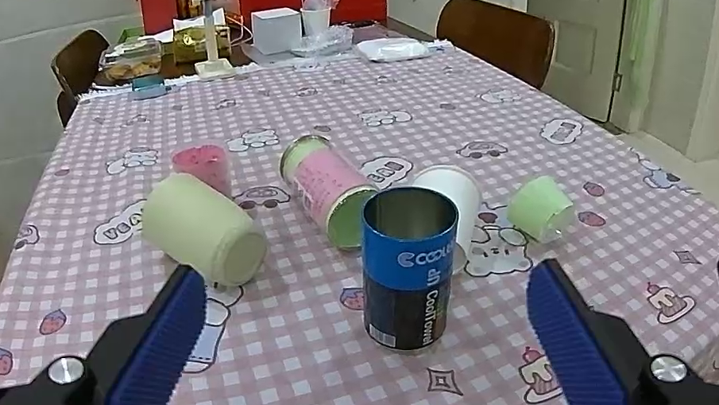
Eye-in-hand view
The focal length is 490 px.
In standard pixel coordinates, does the light green cup at [543, 212] have a smaller x-coordinate than the pink-labelled can at [335, 194]?
No
If you cut out the light green cup at [543, 212] and the pink cup at [202, 161] and pasted them in a row keeping their left-to-right order, which would be leftmost, the pink cup at [202, 161] or the light green cup at [543, 212]?
The pink cup
Which direction, left or right as seen in the image, should the blue can at [410, 312] be nudged to get it farther from the pink cup at [202, 161]?
Right
If your eyes travel up the frame, which of the blue can at [410, 312] or the pink-labelled can at [335, 194] is the final one they meet?
The pink-labelled can
